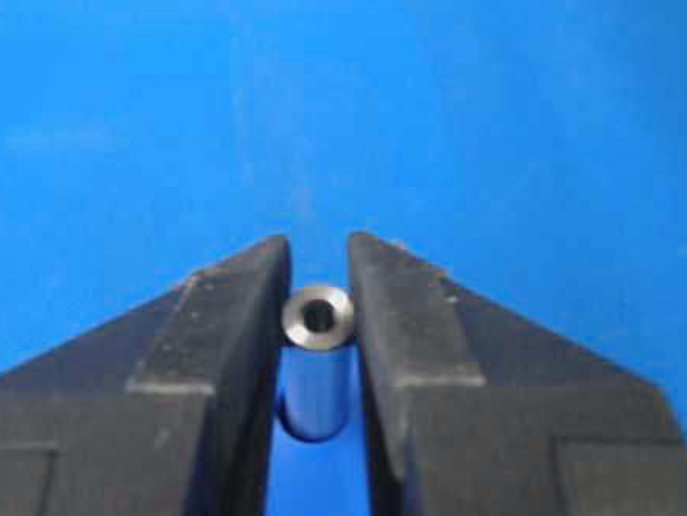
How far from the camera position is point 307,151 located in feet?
0.82

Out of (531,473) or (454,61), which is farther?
(454,61)

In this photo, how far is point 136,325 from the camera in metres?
0.12

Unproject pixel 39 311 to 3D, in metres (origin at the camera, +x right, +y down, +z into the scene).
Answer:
(-0.069, 0.012, 0.229)

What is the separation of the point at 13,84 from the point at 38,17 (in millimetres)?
23

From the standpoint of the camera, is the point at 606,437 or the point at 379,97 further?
the point at 379,97

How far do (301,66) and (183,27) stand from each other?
0.04m

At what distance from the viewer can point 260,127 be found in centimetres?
25.4

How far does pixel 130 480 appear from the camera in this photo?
0.265 ft

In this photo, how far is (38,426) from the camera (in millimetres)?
89

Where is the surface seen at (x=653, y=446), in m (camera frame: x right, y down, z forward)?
(0.025, 0.015, 0.082)

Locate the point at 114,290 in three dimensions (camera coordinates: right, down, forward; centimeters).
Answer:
(-5.3, 0.8, 23.2)

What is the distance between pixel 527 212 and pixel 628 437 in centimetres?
16.5

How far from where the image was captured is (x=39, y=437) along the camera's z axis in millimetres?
87

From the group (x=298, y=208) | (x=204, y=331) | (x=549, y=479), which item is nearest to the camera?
(x=549, y=479)

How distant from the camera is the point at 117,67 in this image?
0.26 m

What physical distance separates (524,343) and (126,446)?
0.140 feet

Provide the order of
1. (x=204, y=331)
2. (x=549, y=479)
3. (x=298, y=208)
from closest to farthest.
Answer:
(x=549, y=479), (x=204, y=331), (x=298, y=208)

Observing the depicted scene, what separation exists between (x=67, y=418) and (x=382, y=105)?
0.18 meters

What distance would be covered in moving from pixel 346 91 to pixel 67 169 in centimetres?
7.3

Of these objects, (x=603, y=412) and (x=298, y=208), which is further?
(x=298, y=208)

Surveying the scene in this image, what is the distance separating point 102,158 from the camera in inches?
9.82

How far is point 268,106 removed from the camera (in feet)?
0.84
